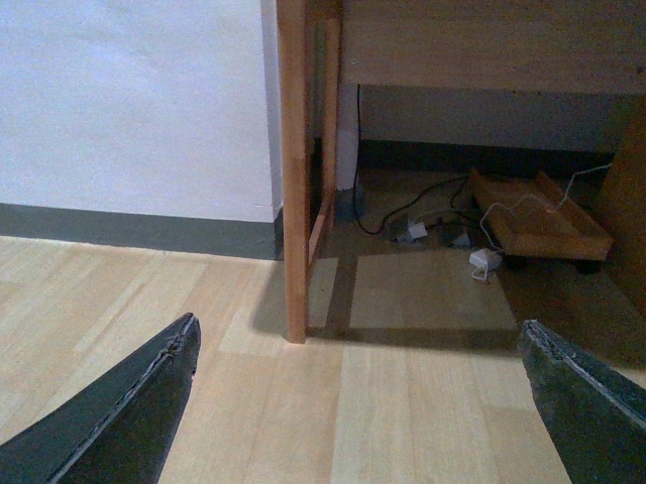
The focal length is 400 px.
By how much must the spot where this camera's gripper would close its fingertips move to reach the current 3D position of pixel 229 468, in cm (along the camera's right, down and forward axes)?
(-14.3, 29.8, 47.6)

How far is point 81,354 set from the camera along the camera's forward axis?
76.3 centimetres

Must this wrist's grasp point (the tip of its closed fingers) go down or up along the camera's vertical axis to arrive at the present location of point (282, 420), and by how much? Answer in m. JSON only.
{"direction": "down", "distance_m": 0.258}

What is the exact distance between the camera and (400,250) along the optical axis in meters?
1.094

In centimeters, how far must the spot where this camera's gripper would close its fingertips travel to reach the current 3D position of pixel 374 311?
79.9

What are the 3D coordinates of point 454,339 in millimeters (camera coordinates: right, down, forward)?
(267, 185, 812)

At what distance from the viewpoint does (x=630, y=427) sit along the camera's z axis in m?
0.069

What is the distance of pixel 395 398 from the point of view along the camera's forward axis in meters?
0.682

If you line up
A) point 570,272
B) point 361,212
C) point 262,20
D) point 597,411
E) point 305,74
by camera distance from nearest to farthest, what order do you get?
1. point 597,411
2. point 305,74
3. point 262,20
4. point 570,272
5. point 361,212

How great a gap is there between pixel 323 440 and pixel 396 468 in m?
0.114

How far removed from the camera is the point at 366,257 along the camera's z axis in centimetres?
106.3

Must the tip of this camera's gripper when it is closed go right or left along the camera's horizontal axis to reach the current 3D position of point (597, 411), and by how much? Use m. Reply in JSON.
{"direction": "right", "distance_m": 0.043}

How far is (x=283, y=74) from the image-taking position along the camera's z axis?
0.550 m

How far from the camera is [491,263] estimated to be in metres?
1.006

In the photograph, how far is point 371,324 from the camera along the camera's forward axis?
85.0 centimetres

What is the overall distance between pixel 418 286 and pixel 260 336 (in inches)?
15.42

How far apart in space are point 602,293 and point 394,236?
0.523 m

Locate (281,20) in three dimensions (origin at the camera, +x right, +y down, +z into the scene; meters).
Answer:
(-0.054, -0.296, 0.522)

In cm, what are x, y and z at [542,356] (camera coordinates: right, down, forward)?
(5.0, 2.5, 9.0)

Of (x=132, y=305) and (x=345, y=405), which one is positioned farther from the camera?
(x=132, y=305)

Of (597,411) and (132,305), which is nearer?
(597,411)

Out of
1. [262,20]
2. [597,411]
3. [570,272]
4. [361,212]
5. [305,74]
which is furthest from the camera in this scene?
[361,212]

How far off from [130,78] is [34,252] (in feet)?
1.836

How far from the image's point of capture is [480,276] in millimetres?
994

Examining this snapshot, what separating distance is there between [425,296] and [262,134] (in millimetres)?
528

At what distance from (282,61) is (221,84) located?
0.373 metres

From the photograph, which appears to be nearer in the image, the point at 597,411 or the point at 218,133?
the point at 597,411
